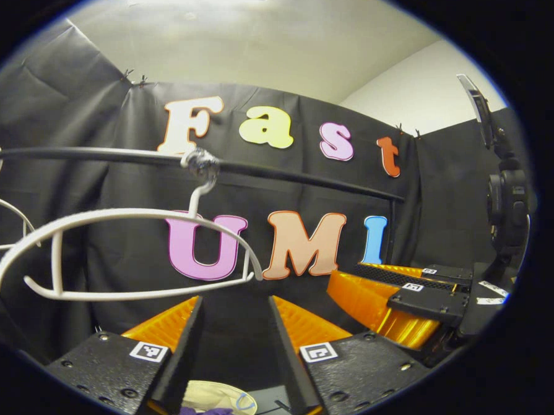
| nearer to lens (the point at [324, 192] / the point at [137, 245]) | the point at [137, 245] |
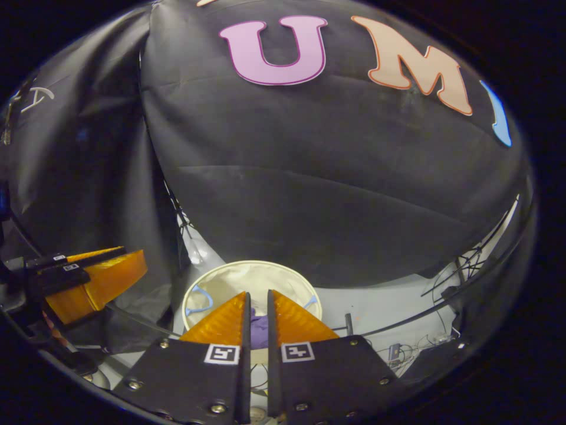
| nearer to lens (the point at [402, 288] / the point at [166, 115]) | the point at [166, 115] |
